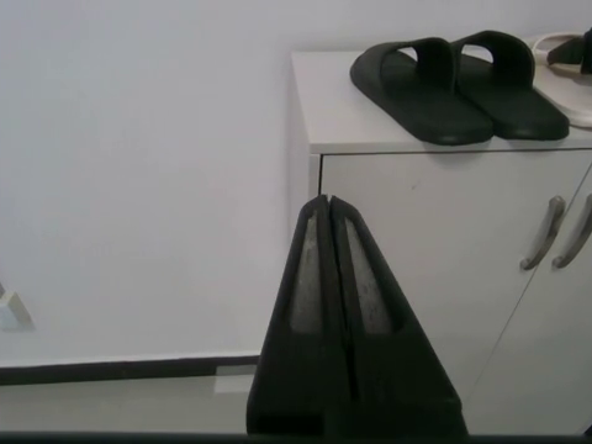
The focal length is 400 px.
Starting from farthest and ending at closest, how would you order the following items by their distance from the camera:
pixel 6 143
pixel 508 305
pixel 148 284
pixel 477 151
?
pixel 148 284 > pixel 6 143 > pixel 508 305 > pixel 477 151

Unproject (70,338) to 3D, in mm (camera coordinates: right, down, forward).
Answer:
(-437, 225, 762)

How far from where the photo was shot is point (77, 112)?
1.689 ft

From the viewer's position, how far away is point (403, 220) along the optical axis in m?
0.33

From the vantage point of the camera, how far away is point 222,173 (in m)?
0.58

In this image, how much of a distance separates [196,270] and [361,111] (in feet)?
1.50

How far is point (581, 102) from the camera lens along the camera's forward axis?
1.088ft

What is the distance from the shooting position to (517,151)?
306 millimetres

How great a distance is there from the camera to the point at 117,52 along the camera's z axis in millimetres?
479

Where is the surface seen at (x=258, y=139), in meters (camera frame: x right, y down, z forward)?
(-0.054, -0.113, 0.554)

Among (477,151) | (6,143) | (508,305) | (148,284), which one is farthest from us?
(148,284)

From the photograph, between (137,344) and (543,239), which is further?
(137,344)

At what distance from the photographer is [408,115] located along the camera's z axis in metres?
0.30

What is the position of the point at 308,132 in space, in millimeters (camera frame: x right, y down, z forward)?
(9, -65, 292)

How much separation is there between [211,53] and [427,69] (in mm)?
263

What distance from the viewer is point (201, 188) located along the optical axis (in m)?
0.59

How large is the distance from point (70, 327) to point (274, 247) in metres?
0.42

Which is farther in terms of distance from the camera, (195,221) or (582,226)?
(195,221)

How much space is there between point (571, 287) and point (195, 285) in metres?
0.55

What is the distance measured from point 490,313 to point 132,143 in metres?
0.50

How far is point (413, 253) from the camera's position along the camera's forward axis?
0.36 m

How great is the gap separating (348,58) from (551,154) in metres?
0.25

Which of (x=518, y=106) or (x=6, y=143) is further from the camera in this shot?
(x=6, y=143)
